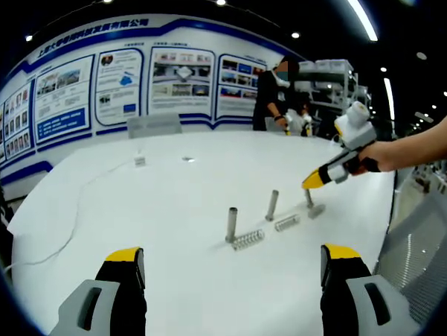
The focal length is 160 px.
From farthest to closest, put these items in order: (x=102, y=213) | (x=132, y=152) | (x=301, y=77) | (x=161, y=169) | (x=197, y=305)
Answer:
(x=301, y=77), (x=132, y=152), (x=161, y=169), (x=102, y=213), (x=197, y=305)

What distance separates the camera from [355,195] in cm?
34.5

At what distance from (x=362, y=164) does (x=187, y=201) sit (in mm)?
348

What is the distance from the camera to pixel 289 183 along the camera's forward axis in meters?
0.41

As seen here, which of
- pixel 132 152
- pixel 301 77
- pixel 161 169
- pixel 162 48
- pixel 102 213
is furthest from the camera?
pixel 301 77

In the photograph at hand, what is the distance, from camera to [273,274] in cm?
16.1

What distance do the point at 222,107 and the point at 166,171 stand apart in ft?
6.95

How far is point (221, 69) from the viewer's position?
6.823 ft

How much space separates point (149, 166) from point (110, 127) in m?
1.82

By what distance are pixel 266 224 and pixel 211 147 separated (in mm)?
542

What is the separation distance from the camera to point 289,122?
1.34 m

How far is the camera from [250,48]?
83.72 inches

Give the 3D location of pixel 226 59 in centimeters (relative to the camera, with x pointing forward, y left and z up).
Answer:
(204.6, -4.0, 170.1)

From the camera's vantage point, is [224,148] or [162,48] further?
[162,48]

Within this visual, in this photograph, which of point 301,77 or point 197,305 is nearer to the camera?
point 197,305

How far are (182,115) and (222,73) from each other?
35.21 inches

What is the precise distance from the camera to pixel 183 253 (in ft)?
0.63

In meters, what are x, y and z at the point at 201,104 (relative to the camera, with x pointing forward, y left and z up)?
(2.174, 0.332, 0.929)

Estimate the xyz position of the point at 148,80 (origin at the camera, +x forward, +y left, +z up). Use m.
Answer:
(1.690, 1.000, 1.158)

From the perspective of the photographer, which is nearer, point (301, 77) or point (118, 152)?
point (118, 152)

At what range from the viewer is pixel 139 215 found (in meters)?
0.26

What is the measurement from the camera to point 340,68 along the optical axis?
1.50 meters

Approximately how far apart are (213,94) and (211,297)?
7.912ft
